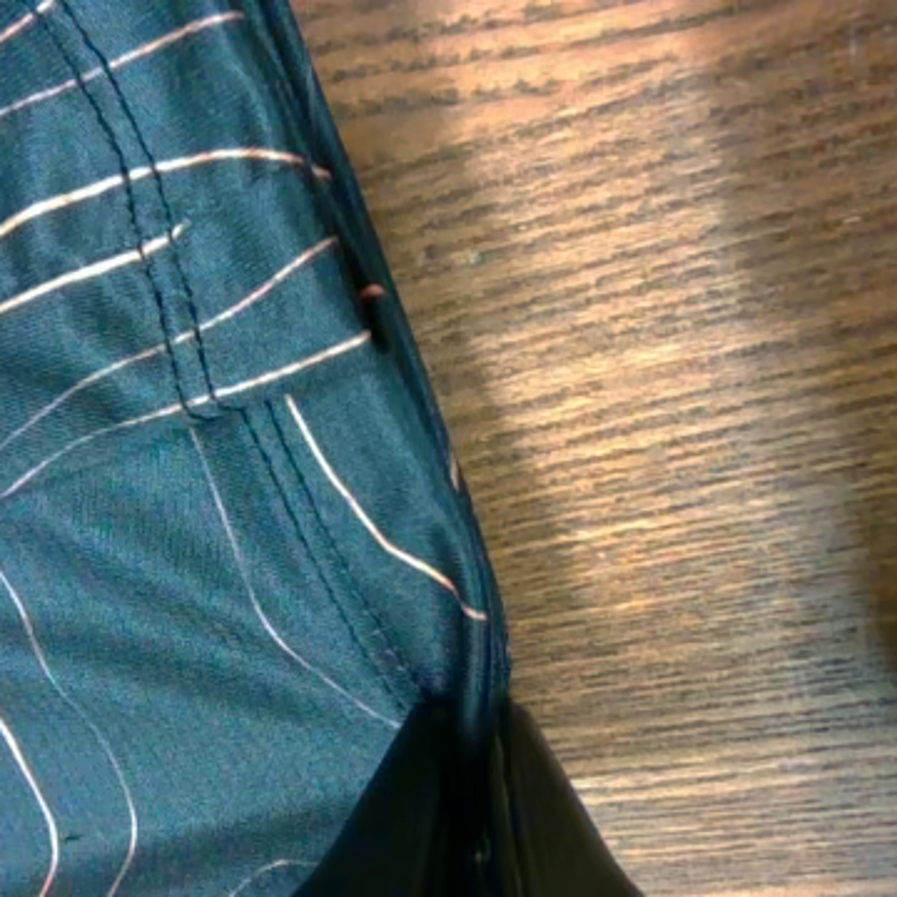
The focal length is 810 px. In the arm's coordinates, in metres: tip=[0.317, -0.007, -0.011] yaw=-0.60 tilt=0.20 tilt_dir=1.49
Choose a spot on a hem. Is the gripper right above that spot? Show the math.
Hem: at (394, 599)
Where the gripper would land: (465, 722)
Offset right in the picture ≈ -0.009 m
Offset up in the picture ≈ 0.016 m
Picture right, in the arm's axes = (cos(yaw), sin(yaw)) = (cos(-0.60), sin(-0.60)) = (0.825, -0.565)
Picture up, in the arm's axes = (-sin(yaw), cos(yaw)) = (0.565, 0.825)
Move = offset right · picture right + offset up · picture up = -0.009 · (0.825, -0.565) + 0.016 · (0.565, 0.825) = (0.002, 0.018) m
New position = tip + move = (0.317, -0.007) + (0.002, 0.018) = (0.319, 0.011) m
Length of the move = √(0.002² + 0.018²) = 0.018 m
Lined up (within 0.02 m)? 0.018 < 0.02, so yes
